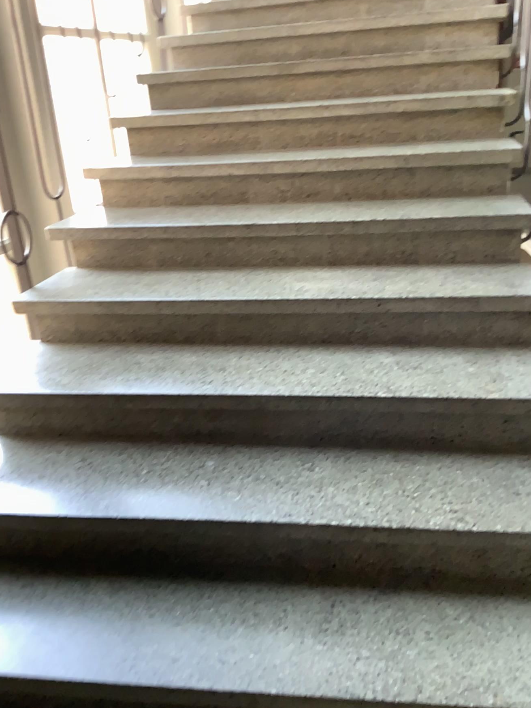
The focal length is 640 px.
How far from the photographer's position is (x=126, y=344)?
72.5 inches

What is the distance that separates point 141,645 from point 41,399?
71cm

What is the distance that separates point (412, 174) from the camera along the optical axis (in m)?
2.11

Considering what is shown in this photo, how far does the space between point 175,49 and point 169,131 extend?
692 millimetres

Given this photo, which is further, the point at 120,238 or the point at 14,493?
the point at 120,238

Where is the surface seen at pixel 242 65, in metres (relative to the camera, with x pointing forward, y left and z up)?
(2.71, 0.10, 1.23)

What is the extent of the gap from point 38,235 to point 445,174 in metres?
1.43

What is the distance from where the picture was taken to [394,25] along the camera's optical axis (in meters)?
2.75

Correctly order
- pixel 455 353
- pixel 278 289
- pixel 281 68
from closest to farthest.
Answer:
pixel 455 353
pixel 278 289
pixel 281 68

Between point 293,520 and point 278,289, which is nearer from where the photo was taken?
point 293,520

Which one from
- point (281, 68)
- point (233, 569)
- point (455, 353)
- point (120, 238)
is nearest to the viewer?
point (233, 569)

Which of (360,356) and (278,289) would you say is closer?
(360,356)

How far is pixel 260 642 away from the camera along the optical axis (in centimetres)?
121

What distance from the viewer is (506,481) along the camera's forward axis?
137 cm

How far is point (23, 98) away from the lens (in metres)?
2.38

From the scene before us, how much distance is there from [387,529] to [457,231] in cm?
96

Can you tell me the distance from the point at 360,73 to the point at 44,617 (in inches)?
86.9

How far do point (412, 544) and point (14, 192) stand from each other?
205cm

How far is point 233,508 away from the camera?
1.45 m

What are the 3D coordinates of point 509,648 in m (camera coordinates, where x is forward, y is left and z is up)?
(1.16, -0.43, -0.52)

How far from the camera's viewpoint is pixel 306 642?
120 cm

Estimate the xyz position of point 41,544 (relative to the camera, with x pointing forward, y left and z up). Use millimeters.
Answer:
(1511, 520, -444)

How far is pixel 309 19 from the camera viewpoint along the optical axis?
9.59 feet
